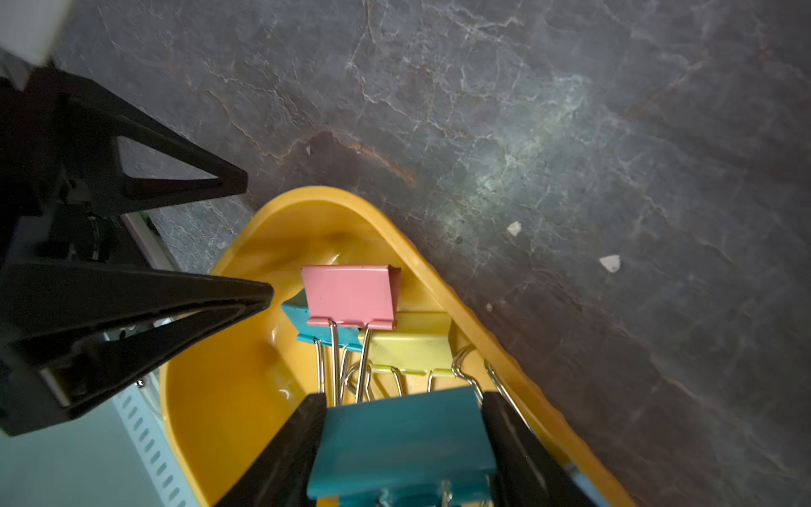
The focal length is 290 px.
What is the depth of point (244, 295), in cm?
12.8
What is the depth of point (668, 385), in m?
0.139
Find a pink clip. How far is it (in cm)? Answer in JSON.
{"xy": [353, 294], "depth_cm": 15.5}
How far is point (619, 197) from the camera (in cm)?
14.4
